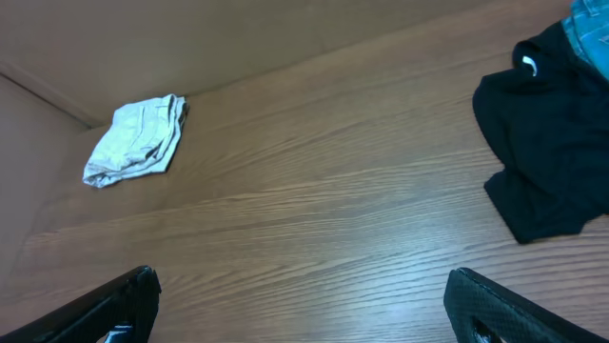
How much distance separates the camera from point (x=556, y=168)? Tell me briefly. Point (x=556, y=168) appears at a camera distance of 44.7 cm.
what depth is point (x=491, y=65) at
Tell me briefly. Point (x=491, y=65) appears at a camera distance of 60.5 cm.
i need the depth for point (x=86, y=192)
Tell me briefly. From the lens, point (x=86, y=192) is about 89.7 cm away.
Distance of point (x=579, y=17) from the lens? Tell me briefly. Point (x=579, y=17) appears at a camera distance of 54.7 cm.
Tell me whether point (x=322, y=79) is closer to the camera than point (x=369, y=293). nope
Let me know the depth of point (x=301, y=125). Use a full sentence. From the look of it, point (x=301, y=125) is 71.3 cm from the camera.
